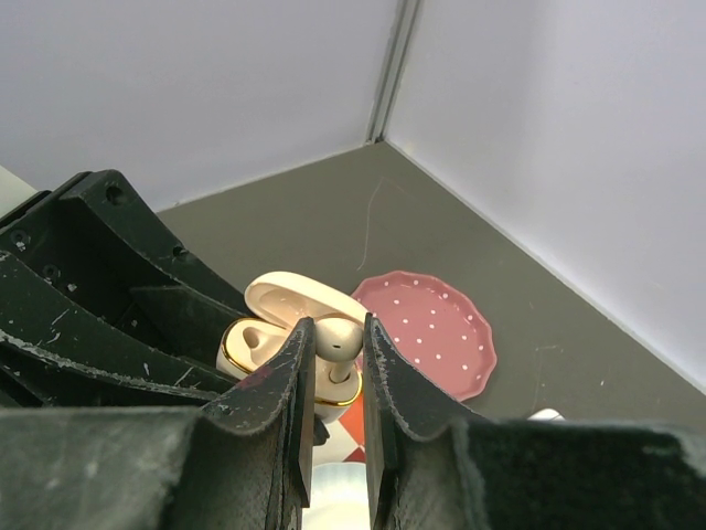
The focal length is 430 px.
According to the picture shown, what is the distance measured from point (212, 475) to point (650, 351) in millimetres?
753

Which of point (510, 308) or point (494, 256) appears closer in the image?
point (510, 308)

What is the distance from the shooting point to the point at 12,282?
12.4 cm

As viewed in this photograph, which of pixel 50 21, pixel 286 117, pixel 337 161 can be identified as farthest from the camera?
pixel 337 161

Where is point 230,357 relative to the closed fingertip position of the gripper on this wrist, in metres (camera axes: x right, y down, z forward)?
(-0.042, 0.013, 0.012)

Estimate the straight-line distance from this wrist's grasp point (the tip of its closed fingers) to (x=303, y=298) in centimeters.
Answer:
2.1

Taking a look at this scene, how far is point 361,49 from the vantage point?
0.73 meters

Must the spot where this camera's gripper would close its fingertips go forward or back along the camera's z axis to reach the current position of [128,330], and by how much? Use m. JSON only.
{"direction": "forward", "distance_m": 0.024}

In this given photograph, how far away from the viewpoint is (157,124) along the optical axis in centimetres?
57.8

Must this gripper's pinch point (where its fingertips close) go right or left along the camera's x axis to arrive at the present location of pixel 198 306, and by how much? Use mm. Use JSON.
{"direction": "left", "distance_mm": 57}

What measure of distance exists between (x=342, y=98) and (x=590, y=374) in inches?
23.46

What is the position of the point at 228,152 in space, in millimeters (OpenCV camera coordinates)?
(-197, -184, 687)

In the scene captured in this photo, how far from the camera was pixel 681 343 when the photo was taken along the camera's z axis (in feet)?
2.03

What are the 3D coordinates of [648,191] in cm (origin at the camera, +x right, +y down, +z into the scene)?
(40.0, -10.4, 57.9)

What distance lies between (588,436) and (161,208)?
67.1 cm

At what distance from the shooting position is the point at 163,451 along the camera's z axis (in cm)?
3.2

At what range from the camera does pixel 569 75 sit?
599mm

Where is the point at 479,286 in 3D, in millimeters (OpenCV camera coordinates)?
(188, 27, 642)

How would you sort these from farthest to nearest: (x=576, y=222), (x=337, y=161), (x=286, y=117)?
(x=337, y=161), (x=286, y=117), (x=576, y=222)

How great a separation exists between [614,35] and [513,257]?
0.33 meters

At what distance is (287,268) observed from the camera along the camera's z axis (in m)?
0.59

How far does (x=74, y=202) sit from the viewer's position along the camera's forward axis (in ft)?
0.49

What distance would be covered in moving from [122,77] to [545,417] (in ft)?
2.11

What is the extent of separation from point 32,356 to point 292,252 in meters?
0.49

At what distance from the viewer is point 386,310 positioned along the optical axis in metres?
0.56

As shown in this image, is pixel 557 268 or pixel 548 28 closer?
pixel 548 28

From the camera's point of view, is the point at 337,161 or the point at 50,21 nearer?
the point at 50,21
